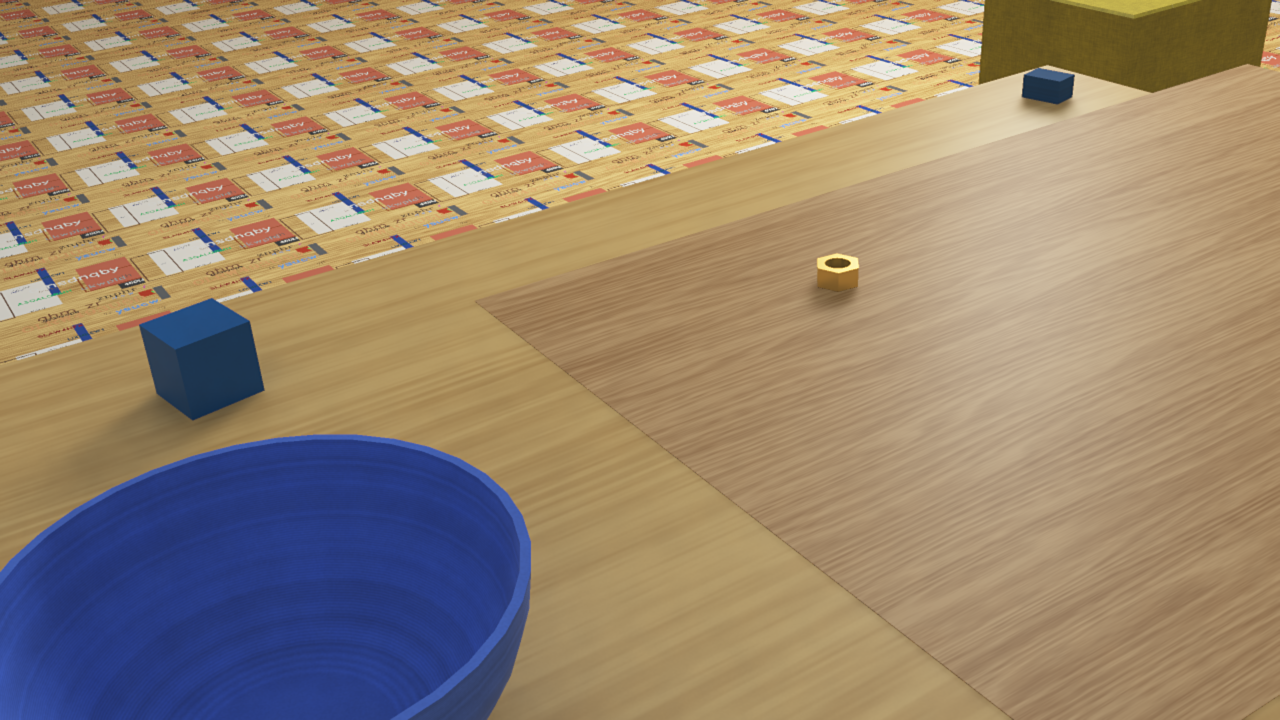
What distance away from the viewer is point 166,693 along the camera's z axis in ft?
1.290

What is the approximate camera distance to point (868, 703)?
1.278 ft

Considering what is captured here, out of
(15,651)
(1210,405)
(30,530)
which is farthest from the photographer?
(1210,405)

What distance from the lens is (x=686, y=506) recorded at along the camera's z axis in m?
0.482

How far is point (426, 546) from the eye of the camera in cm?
41.2

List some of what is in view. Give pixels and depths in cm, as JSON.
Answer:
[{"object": "block", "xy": [1048, 86], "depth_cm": 85.7}]

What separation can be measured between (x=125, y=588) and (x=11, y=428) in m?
0.198

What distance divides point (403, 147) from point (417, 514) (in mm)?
2428

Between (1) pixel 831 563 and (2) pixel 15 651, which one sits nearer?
(2) pixel 15 651

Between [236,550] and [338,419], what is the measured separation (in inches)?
5.40

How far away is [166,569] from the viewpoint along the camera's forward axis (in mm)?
407

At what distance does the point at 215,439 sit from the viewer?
1.773 ft

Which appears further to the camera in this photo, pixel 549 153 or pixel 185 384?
pixel 549 153

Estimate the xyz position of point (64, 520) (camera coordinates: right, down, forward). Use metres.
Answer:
(-0.166, 0.046, 0.382)

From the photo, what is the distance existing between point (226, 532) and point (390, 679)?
71 mm

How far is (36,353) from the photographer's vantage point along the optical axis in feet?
6.577

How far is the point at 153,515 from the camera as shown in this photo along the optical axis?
1.325ft

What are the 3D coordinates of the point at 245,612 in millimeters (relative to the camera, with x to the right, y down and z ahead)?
(-124, 79, 415)
